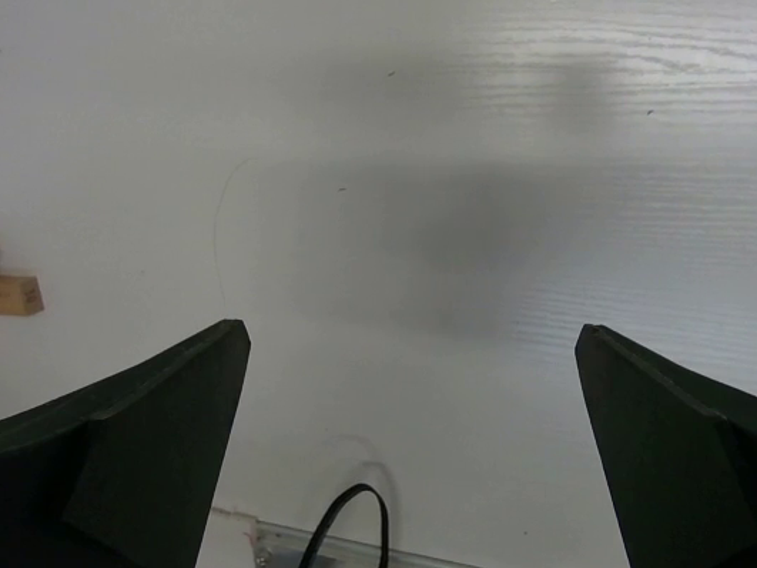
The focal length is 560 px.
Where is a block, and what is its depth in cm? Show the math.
Pixel: (3, 294)
Edges: (7, 276), (7, 314)
Apparent size = 314 - 276 = 38 px
Real size ≈ 2.7 cm
Depth = focal length * real size / apparent size = 560 * 2.7 / 38 = 39.8 cm
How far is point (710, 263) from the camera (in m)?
0.265
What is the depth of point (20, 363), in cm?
41.0
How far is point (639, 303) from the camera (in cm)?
27.9
